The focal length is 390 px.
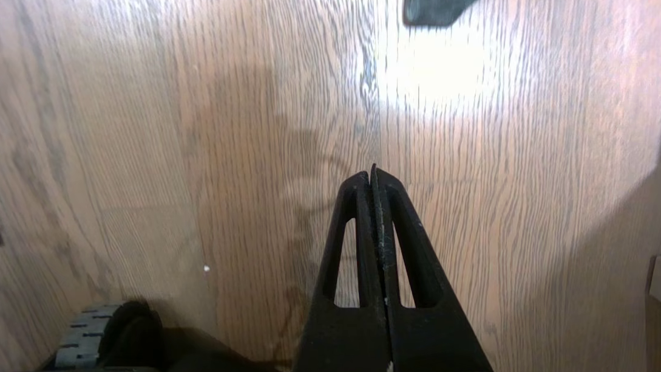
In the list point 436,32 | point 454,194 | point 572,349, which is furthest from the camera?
point 572,349

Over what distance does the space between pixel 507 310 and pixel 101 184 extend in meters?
0.574

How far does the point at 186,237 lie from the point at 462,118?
1.265 feet

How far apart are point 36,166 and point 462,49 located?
0.550 m

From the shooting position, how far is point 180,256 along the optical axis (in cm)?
53.2

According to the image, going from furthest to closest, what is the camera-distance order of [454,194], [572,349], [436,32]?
1. [572,349]
2. [454,194]
3. [436,32]

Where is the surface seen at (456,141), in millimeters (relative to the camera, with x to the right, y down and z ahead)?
(155, -56, 481)

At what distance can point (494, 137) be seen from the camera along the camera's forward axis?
1.571 feet

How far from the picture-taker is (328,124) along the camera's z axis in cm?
48.0

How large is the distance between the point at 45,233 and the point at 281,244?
321mm

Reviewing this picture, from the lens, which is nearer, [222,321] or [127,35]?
[127,35]

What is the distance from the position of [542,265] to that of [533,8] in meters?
0.323

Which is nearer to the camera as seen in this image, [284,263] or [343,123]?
[343,123]

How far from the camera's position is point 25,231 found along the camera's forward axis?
1.748 ft

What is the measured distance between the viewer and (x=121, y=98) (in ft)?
1.581

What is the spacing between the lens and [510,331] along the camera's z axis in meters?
0.548

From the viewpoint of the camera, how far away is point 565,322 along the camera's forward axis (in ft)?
1.776

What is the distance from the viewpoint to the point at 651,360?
21.69 inches

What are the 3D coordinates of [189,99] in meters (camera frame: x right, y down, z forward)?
(-0.170, -0.104, 0.479)

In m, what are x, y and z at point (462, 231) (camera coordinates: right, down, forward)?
(0.173, 0.059, 0.512)

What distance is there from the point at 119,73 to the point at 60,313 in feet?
1.171

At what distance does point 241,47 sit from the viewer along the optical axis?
0.461 metres

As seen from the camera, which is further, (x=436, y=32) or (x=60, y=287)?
(x=60, y=287)
